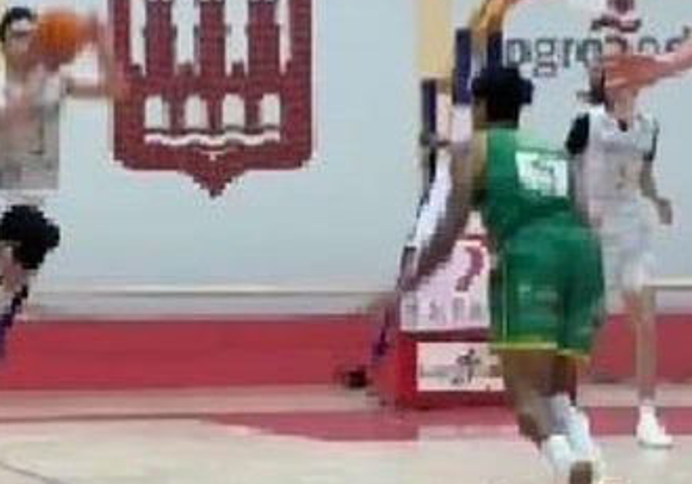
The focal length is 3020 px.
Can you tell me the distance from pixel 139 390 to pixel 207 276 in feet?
5.51

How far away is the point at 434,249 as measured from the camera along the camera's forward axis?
36.8 feet

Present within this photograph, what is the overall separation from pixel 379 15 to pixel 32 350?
441 cm

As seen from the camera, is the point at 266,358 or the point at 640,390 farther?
the point at 266,358

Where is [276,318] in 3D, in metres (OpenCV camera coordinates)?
(-0.61, 0.67, 26.46)

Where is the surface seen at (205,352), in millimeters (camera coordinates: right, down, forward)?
(-1217, 953, 26115)

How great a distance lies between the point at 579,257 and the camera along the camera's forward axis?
11531 millimetres

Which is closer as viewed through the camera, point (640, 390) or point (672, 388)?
point (640, 390)

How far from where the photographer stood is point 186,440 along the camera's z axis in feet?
57.8

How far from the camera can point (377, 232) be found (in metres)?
27.1

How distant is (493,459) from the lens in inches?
611

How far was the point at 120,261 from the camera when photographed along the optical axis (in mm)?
26847

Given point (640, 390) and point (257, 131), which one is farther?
point (257, 131)

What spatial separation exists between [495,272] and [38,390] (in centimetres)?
1430

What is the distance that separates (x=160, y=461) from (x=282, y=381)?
1041cm

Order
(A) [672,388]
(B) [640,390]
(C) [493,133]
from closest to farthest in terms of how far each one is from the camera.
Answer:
(C) [493,133]
(B) [640,390]
(A) [672,388]

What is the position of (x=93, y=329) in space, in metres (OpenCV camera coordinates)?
(-2.18, 0.75, 26.12)

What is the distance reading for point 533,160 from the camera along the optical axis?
11621mm

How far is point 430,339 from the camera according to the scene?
21352mm

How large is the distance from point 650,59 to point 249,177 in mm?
20258

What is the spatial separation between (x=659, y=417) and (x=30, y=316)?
7877 millimetres

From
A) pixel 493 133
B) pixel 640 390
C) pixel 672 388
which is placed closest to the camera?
pixel 493 133

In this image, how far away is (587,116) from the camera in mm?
17302
